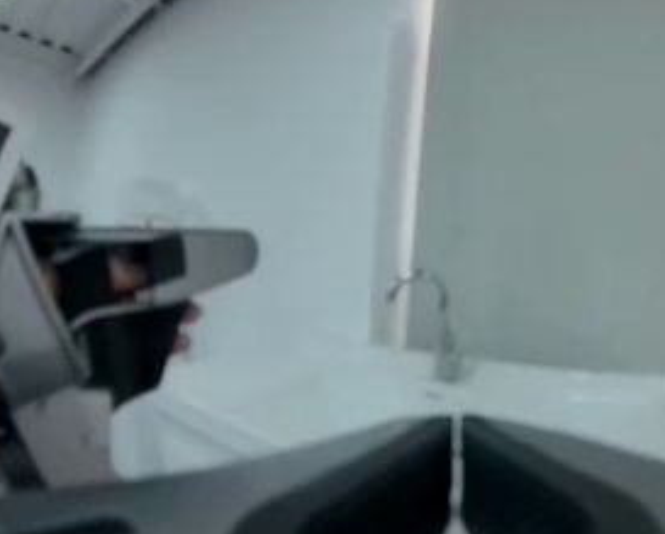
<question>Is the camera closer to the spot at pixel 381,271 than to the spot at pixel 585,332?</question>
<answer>Nope</answer>
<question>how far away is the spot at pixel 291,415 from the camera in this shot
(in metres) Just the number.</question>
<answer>0.741</answer>
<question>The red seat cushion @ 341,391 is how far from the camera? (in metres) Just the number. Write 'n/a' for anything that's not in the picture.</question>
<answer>n/a</answer>
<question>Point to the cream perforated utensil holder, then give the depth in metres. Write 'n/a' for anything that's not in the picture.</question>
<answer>n/a</answer>
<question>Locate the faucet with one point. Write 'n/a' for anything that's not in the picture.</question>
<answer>444,354</answer>
